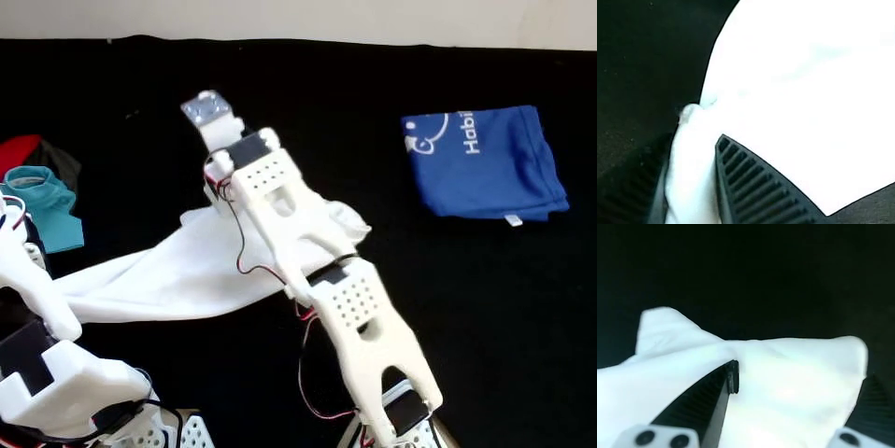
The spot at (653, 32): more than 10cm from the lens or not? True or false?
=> true
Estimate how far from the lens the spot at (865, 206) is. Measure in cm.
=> 25.8
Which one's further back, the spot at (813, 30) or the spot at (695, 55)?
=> spot at (695, 55)
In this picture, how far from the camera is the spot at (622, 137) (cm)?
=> 21.9
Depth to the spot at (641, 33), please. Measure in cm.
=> 18.9
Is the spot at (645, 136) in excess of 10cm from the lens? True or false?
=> true
